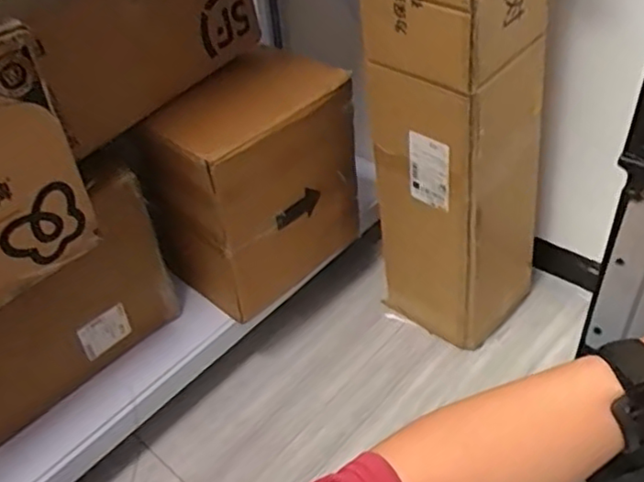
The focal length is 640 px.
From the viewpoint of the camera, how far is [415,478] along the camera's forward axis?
1.111 feet

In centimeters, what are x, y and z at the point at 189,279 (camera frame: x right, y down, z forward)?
(-23.6, 6.9, 113.9)

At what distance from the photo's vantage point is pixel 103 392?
1.077 meters

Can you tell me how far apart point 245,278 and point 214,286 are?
5.5cm

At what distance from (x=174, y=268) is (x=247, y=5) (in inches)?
18.66

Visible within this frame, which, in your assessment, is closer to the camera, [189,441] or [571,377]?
[571,377]

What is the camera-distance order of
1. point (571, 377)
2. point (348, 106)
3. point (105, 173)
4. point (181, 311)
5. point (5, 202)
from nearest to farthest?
point (571, 377) < point (5, 202) < point (105, 173) < point (348, 106) < point (181, 311)

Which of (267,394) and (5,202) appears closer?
(5,202)

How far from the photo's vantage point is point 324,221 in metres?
1.147

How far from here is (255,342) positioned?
4.310ft

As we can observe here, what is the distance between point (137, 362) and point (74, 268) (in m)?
0.209

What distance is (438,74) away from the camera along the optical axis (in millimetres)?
888

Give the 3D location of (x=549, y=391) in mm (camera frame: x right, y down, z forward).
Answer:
(126, 84, 359)

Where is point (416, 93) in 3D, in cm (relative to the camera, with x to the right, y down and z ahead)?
(14.4, -22.3, 96.2)

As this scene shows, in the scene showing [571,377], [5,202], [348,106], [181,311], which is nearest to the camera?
[571,377]

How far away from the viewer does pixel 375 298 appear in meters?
1.368

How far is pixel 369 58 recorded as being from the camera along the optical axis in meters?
0.982

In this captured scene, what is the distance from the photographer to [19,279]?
865mm

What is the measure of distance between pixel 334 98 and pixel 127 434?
678 mm

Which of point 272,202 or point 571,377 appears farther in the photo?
point 272,202

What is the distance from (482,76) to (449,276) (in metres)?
0.386

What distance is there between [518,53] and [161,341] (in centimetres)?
76.6

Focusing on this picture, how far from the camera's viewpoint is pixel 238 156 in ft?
3.141
